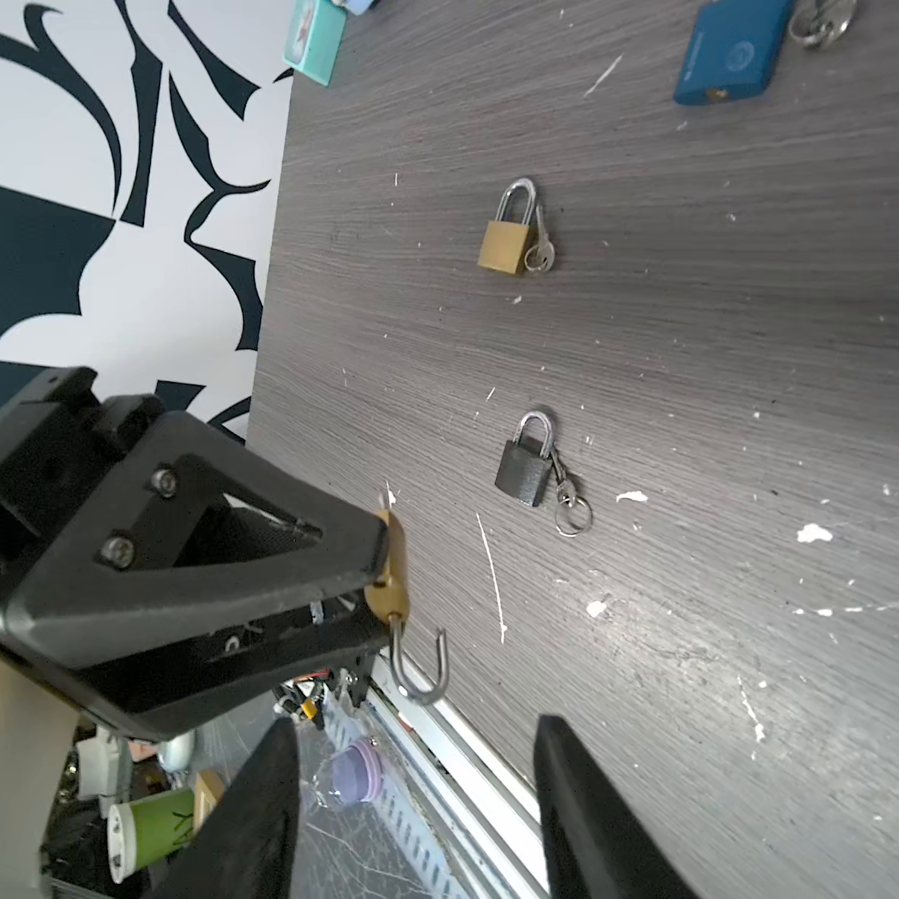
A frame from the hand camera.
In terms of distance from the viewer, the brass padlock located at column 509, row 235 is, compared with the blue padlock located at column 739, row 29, farther.
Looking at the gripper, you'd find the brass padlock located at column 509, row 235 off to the right in this shot.
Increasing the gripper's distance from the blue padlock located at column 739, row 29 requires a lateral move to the left.
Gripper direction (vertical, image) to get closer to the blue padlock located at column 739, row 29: up.
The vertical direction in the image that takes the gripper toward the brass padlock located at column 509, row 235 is up.
